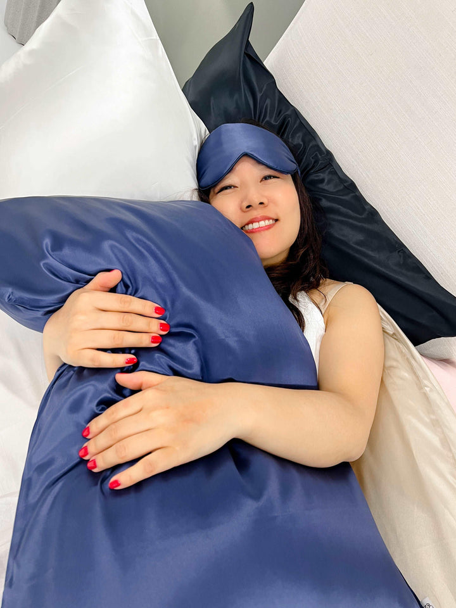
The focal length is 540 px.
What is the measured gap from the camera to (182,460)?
2.07ft

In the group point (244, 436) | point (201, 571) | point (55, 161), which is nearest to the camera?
point (201, 571)

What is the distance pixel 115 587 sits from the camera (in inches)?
21.6

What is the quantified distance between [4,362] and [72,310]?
308 millimetres

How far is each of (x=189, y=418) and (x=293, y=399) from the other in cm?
18

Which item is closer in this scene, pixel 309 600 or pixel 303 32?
pixel 309 600

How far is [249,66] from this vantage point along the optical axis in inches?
48.0

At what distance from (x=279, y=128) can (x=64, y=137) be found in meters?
0.49

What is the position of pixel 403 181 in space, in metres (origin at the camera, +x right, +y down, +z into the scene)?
(0.37, -0.26, 1.14)

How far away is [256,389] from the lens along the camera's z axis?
73 centimetres

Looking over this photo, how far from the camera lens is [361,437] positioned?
828 millimetres

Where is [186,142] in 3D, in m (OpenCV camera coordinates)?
(-0.09, -0.34, 1.12)

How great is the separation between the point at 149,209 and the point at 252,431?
14.7 inches

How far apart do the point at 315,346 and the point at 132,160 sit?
507mm

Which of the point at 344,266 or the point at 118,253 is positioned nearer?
the point at 118,253

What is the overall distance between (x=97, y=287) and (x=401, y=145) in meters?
0.75

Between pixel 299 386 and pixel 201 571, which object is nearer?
pixel 201 571

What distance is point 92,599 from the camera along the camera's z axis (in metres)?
0.55

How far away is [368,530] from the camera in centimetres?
70

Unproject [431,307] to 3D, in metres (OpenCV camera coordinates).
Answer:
(0.41, 0.01, 1.08)

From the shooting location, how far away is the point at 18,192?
0.99m

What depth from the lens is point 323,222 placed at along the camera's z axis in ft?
3.92

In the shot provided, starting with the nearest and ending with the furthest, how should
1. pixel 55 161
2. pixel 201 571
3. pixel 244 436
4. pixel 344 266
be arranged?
pixel 201 571 → pixel 244 436 → pixel 55 161 → pixel 344 266
